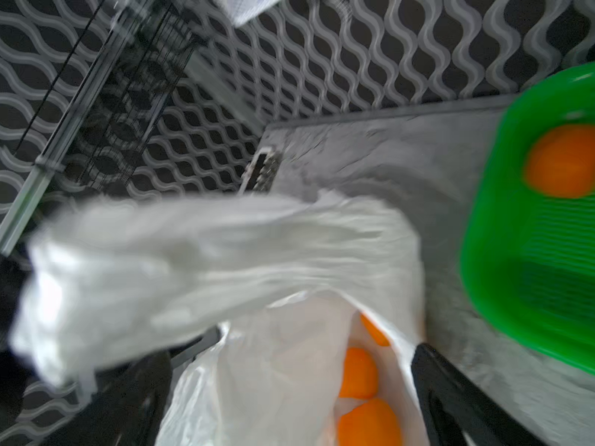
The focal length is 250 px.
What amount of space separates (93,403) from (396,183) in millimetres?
450

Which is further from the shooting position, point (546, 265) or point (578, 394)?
point (546, 265)

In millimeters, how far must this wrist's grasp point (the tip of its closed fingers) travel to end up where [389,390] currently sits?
319

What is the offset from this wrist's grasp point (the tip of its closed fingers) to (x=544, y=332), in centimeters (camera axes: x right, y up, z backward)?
(20.7, -3.6, -11.6)

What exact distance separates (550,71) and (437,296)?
1.103 feet

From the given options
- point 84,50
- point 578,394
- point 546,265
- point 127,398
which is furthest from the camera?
point 84,50

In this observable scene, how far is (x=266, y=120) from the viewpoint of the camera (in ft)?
2.631

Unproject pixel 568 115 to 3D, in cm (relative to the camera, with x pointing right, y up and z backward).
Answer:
(30.3, 11.3, -28.1)

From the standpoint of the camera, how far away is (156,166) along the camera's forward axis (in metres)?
0.637

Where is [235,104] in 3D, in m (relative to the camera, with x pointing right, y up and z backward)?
(-0.189, 0.334, -0.747)

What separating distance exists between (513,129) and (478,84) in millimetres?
185

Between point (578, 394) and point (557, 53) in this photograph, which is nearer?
point (578, 394)

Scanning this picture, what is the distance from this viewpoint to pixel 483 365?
0.966 feet

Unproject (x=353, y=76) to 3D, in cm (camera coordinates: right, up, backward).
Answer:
(11.3, 27.6, -50.0)

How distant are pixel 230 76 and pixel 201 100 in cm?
10.5

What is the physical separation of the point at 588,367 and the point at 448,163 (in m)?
0.282

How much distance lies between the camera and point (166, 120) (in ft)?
2.087

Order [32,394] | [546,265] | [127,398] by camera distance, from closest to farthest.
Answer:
[127,398], [546,265], [32,394]

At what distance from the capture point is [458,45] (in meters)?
0.370

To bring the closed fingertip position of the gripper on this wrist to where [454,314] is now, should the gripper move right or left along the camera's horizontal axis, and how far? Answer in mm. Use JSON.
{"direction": "right", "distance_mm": 204}

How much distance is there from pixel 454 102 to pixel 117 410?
549 millimetres

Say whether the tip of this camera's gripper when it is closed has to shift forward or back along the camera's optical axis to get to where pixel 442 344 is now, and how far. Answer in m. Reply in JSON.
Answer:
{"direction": "forward", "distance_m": 0.228}

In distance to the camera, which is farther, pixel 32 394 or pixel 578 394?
pixel 32 394

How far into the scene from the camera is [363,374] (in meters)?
0.322

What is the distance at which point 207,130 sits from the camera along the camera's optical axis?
71.9 cm

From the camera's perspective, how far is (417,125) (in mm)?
452

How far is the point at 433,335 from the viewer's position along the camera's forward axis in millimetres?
333
